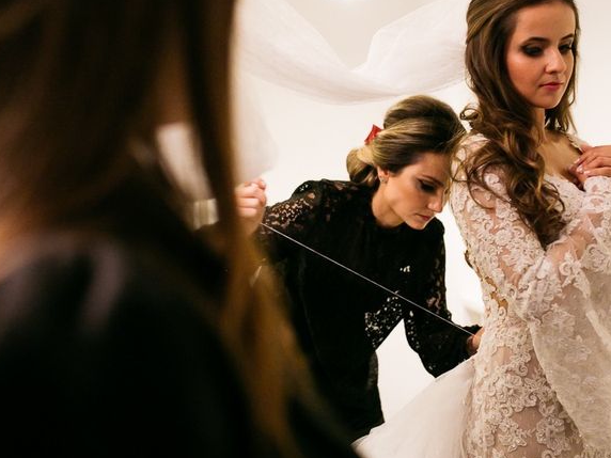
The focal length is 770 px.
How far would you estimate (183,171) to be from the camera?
0.42 m

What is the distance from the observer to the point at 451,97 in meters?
1.83

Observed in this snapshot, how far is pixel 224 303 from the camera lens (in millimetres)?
373

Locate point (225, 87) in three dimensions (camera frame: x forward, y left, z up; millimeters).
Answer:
(394, 41, 73)

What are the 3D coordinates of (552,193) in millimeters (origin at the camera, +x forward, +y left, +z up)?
(1224, -395, 56)

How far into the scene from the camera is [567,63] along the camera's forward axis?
4.39 feet

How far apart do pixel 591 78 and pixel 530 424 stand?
1.38 meters

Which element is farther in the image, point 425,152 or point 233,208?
point 425,152

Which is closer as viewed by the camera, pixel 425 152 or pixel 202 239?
pixel 202 239

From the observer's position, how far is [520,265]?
1.16 metres

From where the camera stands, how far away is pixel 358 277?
1.56 m

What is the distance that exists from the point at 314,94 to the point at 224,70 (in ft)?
3.47

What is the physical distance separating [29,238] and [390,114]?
1247 millimetres

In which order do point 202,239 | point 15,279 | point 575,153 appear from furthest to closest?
point 575,153, point 202,239, point 15,279

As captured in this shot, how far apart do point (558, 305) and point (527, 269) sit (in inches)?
2.8

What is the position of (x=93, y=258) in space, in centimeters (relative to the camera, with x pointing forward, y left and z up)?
(33, 9, -1)

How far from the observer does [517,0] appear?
1.28 meters

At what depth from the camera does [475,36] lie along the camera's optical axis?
1342 mm

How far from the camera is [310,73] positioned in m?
1.39

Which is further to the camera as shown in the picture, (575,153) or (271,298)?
(575,153)

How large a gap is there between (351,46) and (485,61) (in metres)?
0.57

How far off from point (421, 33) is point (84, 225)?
1316 mm

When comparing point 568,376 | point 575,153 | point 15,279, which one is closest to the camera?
point 15,279
